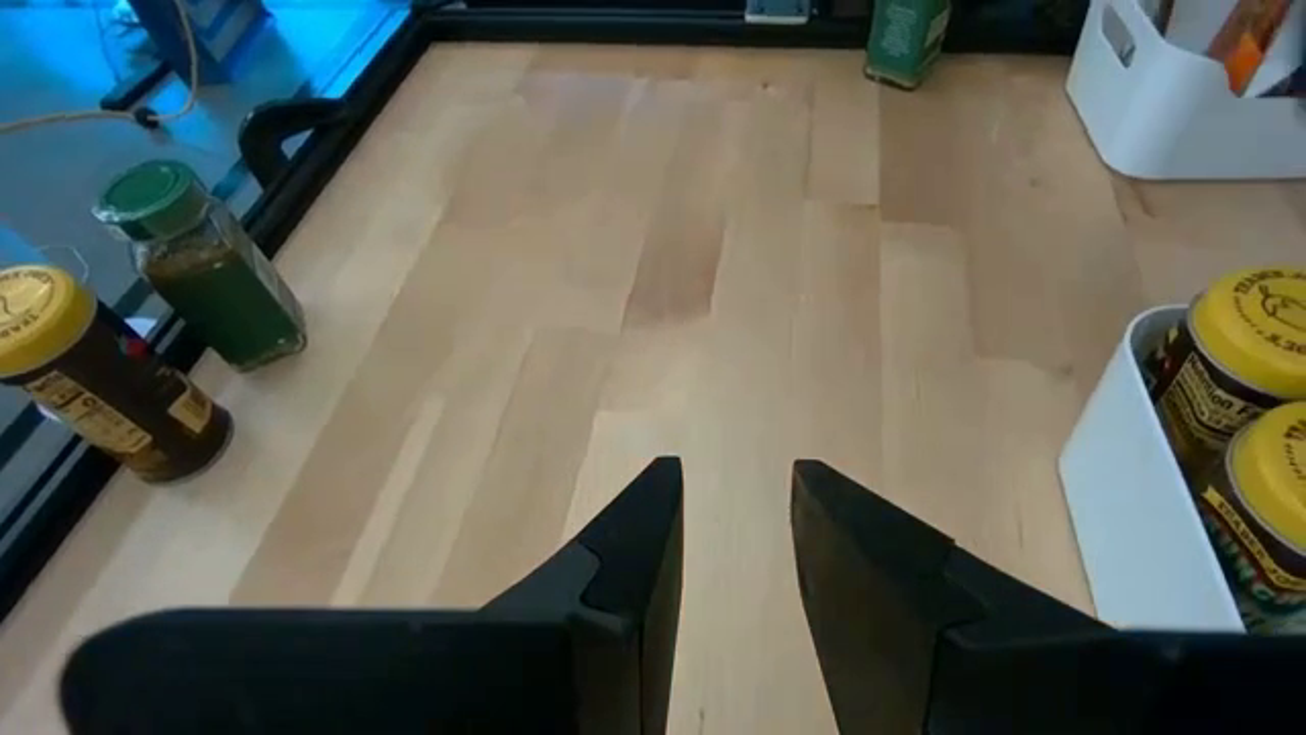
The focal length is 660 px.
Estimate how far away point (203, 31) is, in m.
2.21
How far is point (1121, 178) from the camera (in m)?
0.41
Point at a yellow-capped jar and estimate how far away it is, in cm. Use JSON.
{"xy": [1227, 366], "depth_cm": 20.5}
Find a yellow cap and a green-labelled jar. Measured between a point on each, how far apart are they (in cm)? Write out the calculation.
Yellow cap: pixel (47, 305), depth: about 25.8 cm
Green-labelled jar: pixel (201, 264), depth: about 31.8 cm
Difference in the image plane: about 3.2 cm
Depth difference = 31.8 - 25.8 = 6.0 cm
Straight-line distance = sqrt(difference in the image plane^2 + depth difference^2) = sqrt(3.2^2 + 6.0^2) = 6.8 cm
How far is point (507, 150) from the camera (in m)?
0.48
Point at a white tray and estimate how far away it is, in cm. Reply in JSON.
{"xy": [1158, 584], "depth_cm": 21.8}
